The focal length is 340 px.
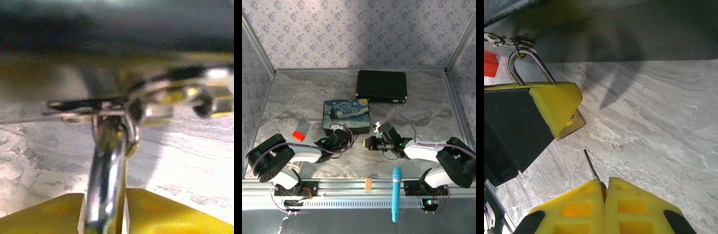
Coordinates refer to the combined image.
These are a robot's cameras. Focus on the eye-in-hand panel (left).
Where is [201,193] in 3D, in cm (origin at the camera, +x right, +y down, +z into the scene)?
(3.4, 3.1, 14.1)

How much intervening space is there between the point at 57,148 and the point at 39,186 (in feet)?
0.04

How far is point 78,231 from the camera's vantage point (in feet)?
0.26

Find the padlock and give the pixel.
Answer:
(106,168)

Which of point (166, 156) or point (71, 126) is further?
point (166, 156)

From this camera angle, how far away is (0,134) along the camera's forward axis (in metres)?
0.10

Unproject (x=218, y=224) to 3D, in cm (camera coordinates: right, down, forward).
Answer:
(2.1, 2.2, 7.3)

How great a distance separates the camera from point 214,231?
7.1cm

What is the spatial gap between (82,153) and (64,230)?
0.04m

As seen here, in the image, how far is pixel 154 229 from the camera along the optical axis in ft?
0.24

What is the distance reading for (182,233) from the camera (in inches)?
2.92

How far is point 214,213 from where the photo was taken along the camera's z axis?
0.14 meters

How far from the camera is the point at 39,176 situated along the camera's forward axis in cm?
10.4

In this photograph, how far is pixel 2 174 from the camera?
97 mm

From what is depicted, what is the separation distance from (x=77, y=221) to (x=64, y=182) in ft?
0.12

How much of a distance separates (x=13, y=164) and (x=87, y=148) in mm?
26

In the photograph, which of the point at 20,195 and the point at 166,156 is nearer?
the point at 20,195

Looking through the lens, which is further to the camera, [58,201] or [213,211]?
[213,211]
